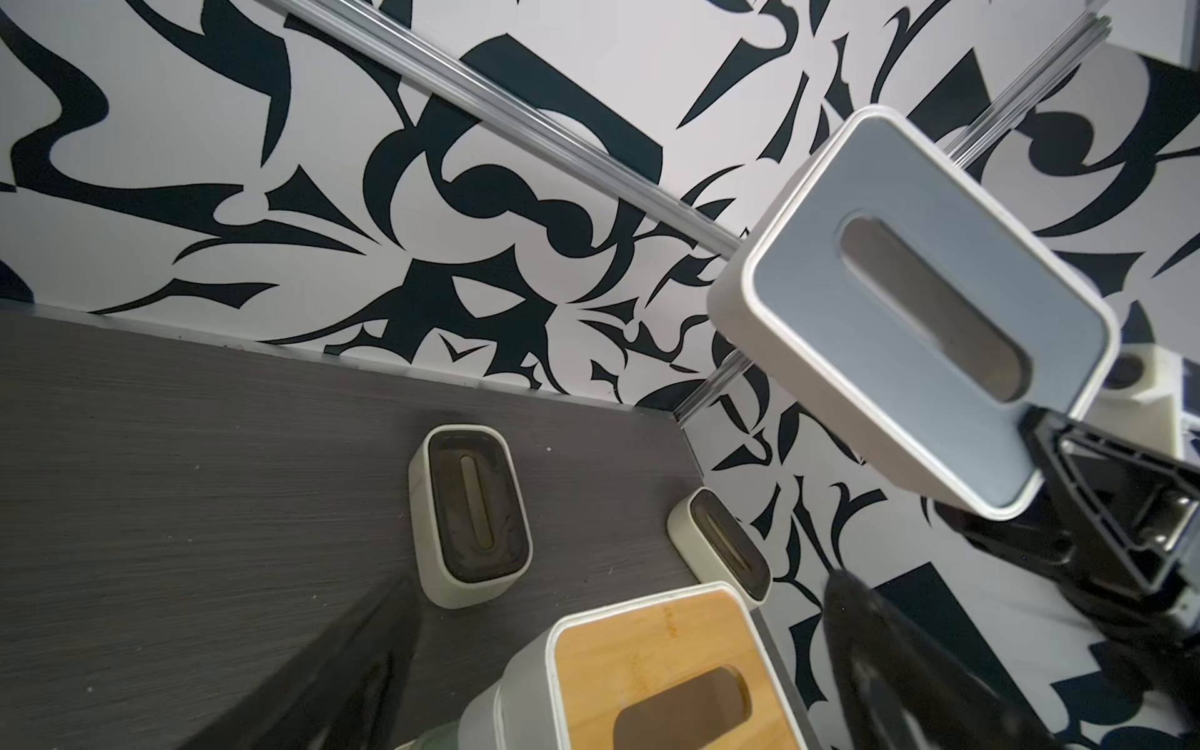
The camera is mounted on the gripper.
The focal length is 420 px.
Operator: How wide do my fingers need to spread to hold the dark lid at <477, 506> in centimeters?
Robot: 10 cm
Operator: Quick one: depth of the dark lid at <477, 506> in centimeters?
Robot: 52 cm
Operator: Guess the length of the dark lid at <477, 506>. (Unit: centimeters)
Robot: 19 cm
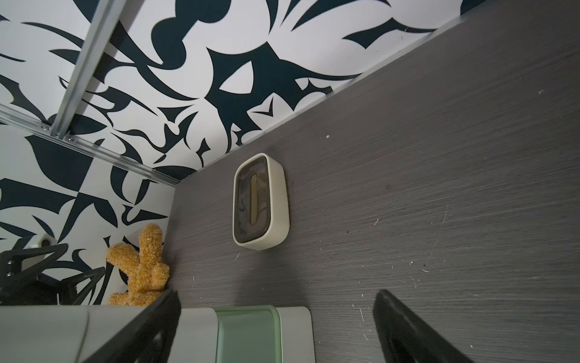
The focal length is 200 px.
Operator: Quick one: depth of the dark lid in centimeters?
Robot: 45 cm
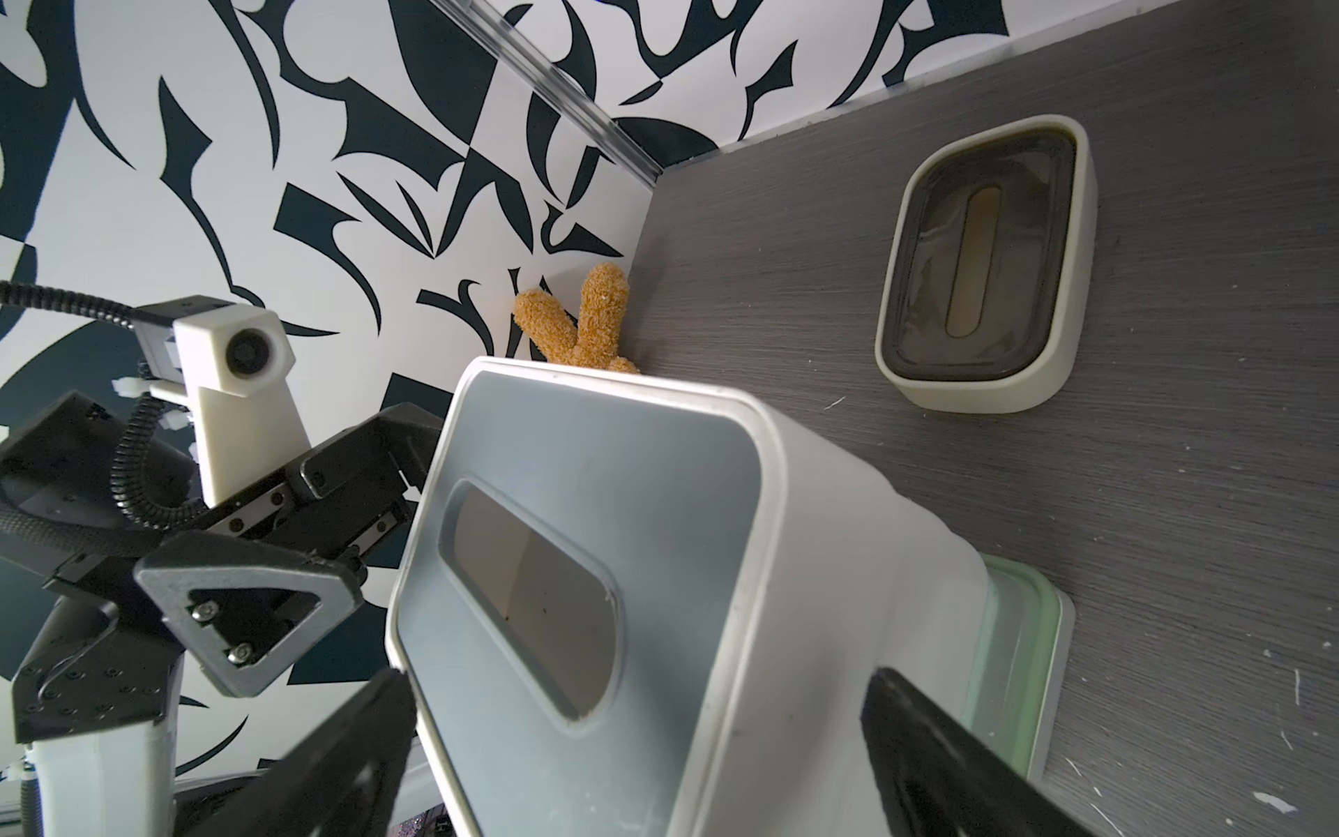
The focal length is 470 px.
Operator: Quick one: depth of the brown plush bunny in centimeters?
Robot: 70 cm
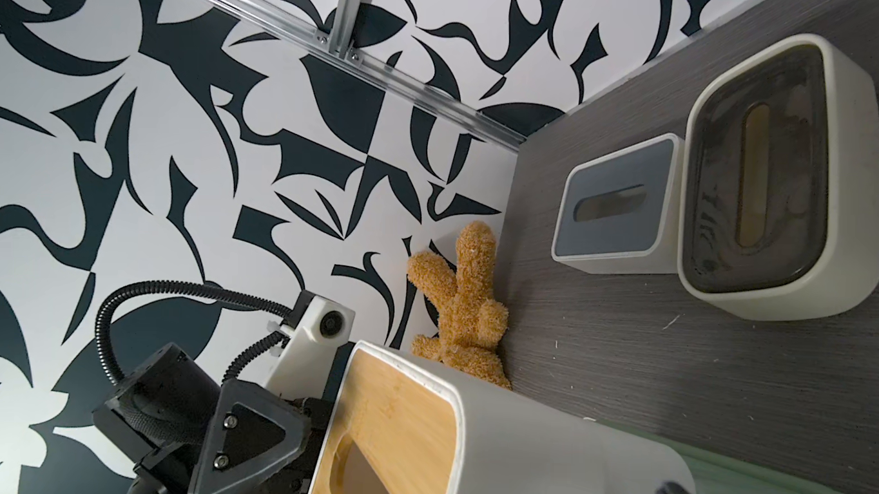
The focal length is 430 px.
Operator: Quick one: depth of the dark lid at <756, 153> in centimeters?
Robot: 34 cm
